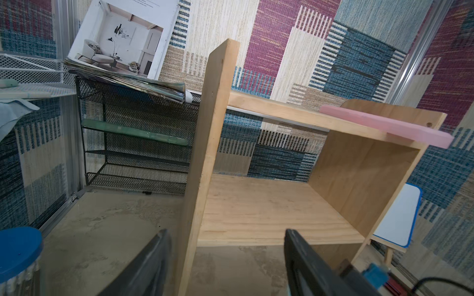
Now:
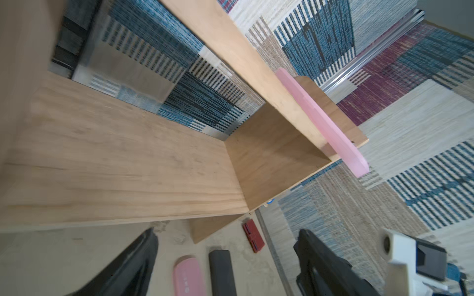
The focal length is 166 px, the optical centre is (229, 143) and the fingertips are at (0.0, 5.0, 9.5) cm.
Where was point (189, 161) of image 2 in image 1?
[284, 202]
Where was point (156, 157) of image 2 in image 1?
[259, 202]
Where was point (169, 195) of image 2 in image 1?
[278, 225]
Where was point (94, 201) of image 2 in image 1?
[235, 229]
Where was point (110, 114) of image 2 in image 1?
[224, 183]
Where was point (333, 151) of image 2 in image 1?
[404, 138]
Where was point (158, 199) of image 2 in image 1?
[272, 228]
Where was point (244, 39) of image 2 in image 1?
[286, 104]
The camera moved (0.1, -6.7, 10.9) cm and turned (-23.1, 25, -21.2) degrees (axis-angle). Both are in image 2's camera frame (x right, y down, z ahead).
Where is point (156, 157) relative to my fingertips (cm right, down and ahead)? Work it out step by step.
In image 1: (259, 202)
Lens distortion: small, but non-square pixels can throw off triangulation
Estimated depth ≈ 27.9 cm
Right of the camera ≈ -12.2 cm
Down from the camera ≈ 2.2 cm
Offset = (right, down, depth) − fingertips = (-12.2, 2.2, 27.9) − (0.0, 5.0, 9.5) = (-12.2, -2.8, 18.4) cm
Between the fingers? no
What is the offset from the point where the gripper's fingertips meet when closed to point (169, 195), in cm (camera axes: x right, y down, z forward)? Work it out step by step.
In image 1: (278, 225)
Lens distortion: small
With the camera's turn undone = (278, 225) rotated by (23.1, -25, 21.2) degrees = (186, 150)
Disparity in y = 150 − 195 = -45 px
Pixels from centre = 150 − 143 = 7 px
Depth = (focal length × move down − pixels from centre × move ahead) ÷ disparity = (166 × (-6.7) − 7 × 10.9) ÷ (-45) = (-1112.2 − 76.3) ÷ (-45) = -1188.5 ÷ (-45) = 26.4 cm
Right of the camera ≈ -9.5 cm
Down from the camera ≈ 7.7 cm
Offset = (right, down, depth) − fingertips = (-9.5, 7.7, 26.4) − (0.0, 5.0, 9.5) = (-9.5, 2.7, 16.9) cm
Between the fingers? no
